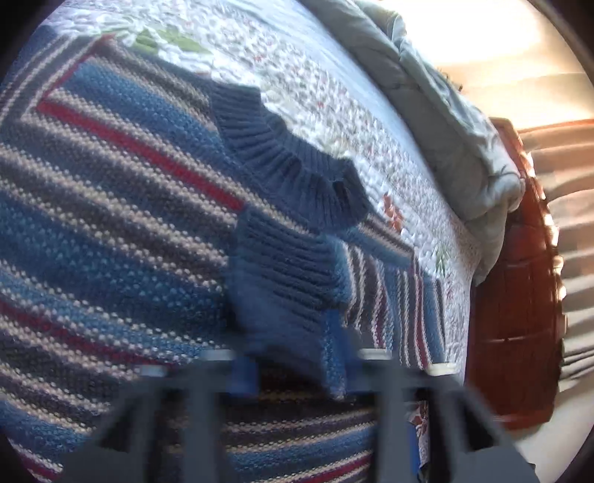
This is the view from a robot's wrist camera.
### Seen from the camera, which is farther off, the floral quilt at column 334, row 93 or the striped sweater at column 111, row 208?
floral quilt

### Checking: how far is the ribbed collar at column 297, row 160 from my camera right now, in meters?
0.162

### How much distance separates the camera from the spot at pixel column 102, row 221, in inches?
2.8

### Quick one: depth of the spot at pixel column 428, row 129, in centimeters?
46.5

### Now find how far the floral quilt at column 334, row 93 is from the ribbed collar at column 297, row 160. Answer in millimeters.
196

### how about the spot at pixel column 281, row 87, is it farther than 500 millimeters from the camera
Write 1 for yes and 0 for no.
0

